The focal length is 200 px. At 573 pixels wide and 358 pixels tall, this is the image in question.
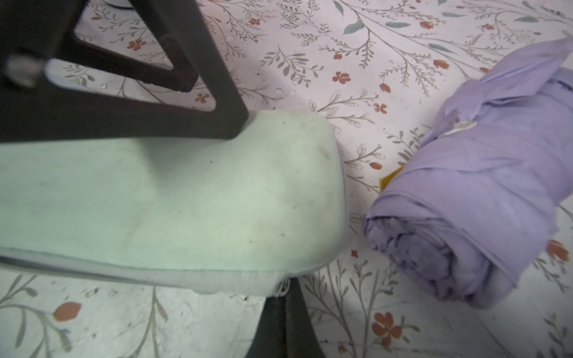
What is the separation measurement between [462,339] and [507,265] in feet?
0.146

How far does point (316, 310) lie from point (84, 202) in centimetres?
11.2

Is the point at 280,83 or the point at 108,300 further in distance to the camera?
the point at 280,83

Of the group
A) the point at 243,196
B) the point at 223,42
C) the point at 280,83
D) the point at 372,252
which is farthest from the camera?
the point at 223,42

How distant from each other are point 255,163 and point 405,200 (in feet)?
0.217

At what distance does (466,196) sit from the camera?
3.08 inches

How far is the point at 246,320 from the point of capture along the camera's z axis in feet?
0.308

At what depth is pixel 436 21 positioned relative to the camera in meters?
0.243

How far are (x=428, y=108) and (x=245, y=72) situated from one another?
0.162 m

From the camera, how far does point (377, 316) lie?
9.6cm

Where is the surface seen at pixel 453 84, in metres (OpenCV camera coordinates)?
(0.156, -0.078, 0.184)

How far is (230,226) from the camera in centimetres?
8.0

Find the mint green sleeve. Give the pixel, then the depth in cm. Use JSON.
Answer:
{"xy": [186, 201], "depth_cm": 8.4}

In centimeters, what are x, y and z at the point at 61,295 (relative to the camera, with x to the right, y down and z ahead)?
(-10.8, 5.5, 9.7)

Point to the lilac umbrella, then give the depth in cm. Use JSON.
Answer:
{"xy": [480, 201], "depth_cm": 7.7}

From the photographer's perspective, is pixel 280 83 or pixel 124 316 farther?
pixel 280 83

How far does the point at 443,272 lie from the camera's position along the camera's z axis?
0.257 feet

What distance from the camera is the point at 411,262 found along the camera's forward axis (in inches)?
3.35

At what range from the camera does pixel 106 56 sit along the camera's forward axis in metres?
0.103
